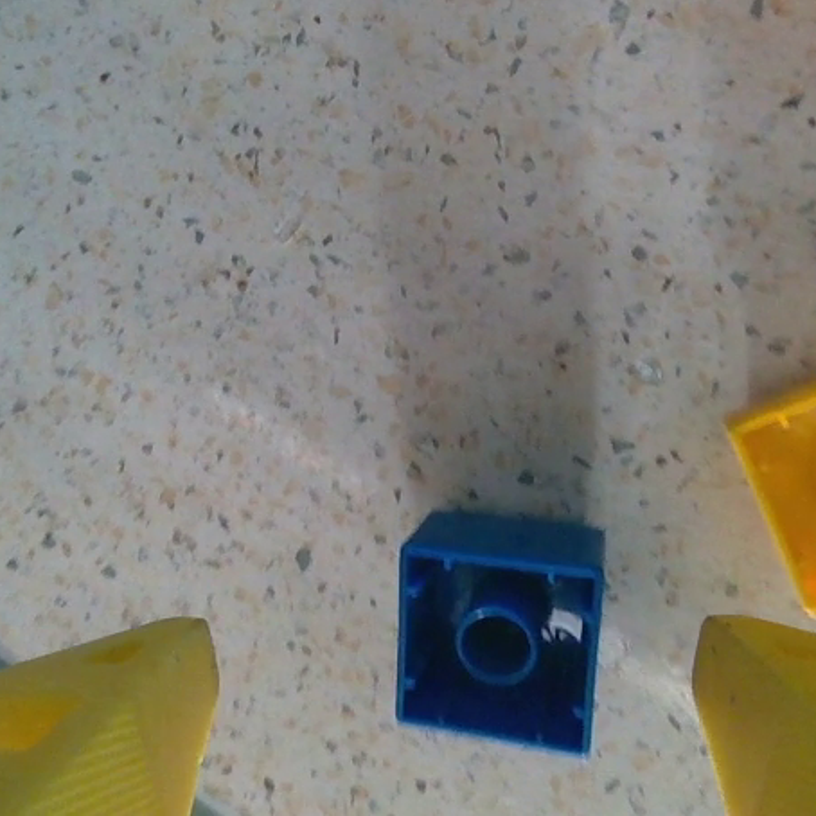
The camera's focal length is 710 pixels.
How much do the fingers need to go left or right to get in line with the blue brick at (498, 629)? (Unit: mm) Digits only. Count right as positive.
8
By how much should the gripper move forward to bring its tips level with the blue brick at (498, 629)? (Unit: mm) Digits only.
20
